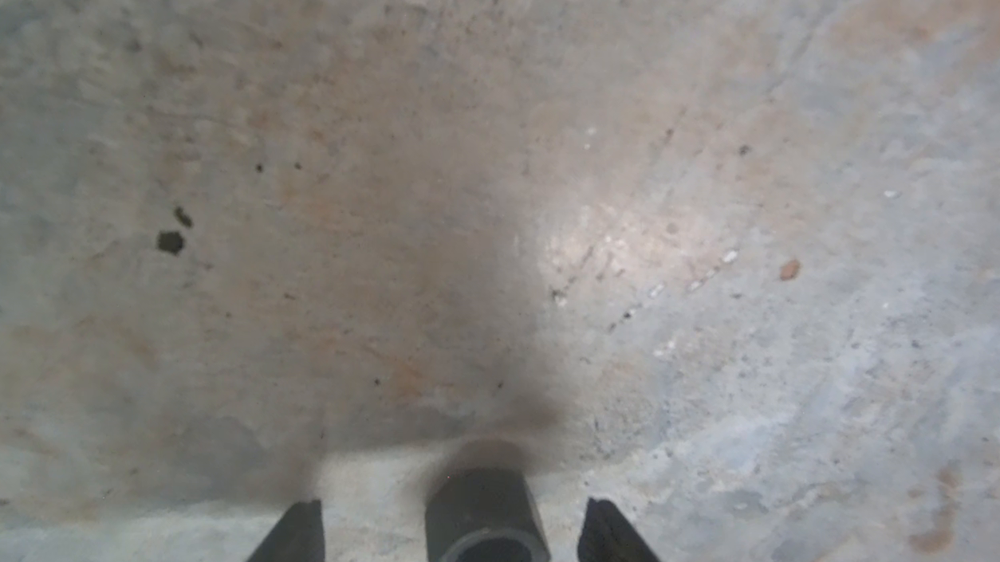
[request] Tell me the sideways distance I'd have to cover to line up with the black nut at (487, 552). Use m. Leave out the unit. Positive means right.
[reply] 0.007
